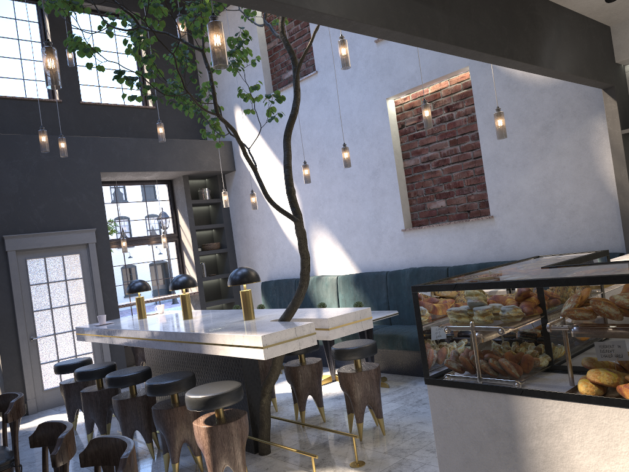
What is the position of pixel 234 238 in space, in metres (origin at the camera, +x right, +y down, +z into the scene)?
(-1.36, -0.04, 9.29)

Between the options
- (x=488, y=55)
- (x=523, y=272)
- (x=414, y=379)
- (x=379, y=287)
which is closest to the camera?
(x=523, y=272)

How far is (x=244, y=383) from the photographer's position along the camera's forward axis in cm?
429

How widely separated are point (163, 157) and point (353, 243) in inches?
128

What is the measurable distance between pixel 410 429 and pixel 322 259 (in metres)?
3.64

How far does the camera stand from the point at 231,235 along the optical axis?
30.5ft

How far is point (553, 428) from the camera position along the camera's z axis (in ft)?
6.70

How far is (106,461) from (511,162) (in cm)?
457

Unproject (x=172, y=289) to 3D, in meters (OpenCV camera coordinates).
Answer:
(-1.29, 0.43, 4.93)

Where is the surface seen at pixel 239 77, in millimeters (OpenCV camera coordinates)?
(-1197, -2630, 8738)

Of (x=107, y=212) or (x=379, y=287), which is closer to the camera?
(x=379, y=287)

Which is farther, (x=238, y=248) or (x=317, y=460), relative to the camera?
(x=238, y=248)

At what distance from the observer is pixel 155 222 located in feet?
29.1

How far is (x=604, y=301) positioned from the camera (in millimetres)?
1863

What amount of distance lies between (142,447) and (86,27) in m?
6.80

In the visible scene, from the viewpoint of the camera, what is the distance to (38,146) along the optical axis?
279 inches

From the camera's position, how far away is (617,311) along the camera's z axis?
183 cm

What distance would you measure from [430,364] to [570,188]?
132 inches

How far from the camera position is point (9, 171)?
6.84 metres

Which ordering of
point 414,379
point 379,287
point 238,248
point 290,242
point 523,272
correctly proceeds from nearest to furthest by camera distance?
point 523,272, point 414,379, point 379,287, point 290,242, point 238,248

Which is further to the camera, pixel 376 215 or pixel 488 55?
pixel 376 215

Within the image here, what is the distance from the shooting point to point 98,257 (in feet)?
24.4

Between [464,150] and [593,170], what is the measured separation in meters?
1.45
